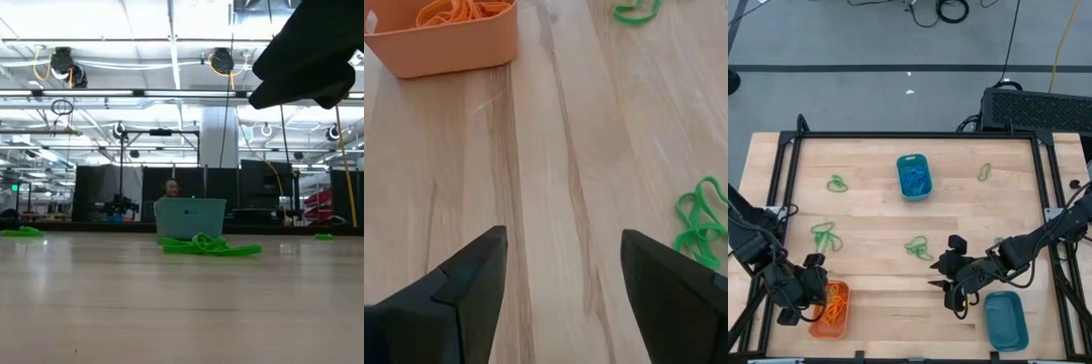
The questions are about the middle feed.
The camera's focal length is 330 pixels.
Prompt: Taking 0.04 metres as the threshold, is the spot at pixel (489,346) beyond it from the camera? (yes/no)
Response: Yes

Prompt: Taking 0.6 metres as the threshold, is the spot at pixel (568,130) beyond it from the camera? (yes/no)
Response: No

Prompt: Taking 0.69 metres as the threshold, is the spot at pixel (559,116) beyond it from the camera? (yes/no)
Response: No

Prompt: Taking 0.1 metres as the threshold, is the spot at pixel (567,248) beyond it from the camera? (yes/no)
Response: Yes

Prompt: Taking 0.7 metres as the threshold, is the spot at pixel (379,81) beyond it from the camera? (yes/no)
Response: No

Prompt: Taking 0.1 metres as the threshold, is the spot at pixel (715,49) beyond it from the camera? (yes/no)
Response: Yes

